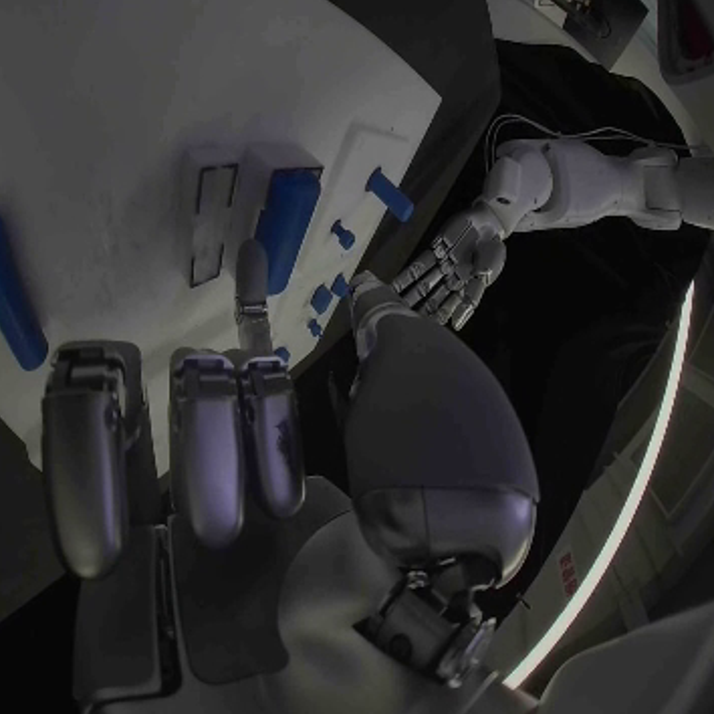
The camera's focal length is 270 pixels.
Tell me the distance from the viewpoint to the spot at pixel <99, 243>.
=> ~2.5 in.
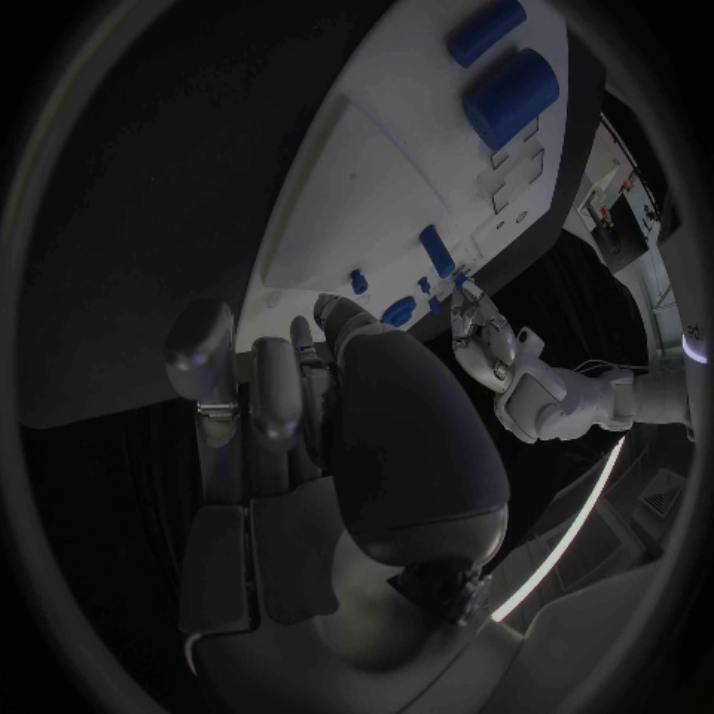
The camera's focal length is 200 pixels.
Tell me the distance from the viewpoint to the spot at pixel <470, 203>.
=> ~6.4 in.
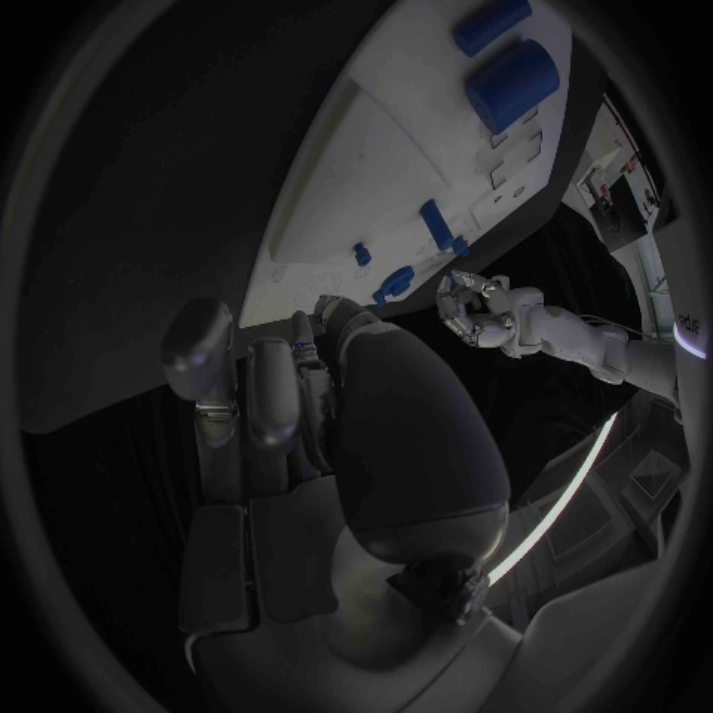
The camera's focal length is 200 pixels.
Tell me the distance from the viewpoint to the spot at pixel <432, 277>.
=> ~17.5 in.
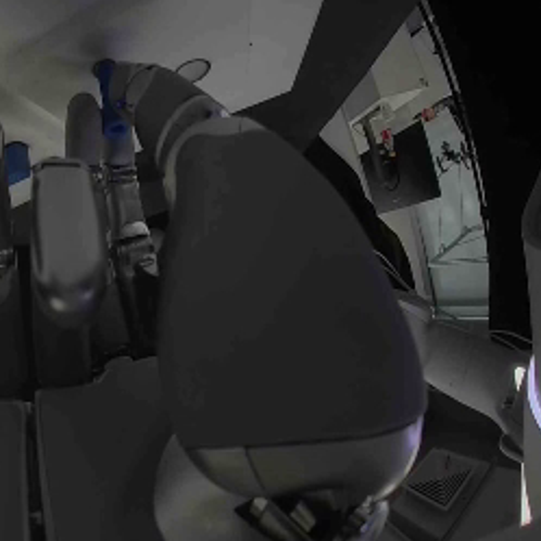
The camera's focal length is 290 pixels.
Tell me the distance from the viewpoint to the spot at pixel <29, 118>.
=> ~4.4 in.
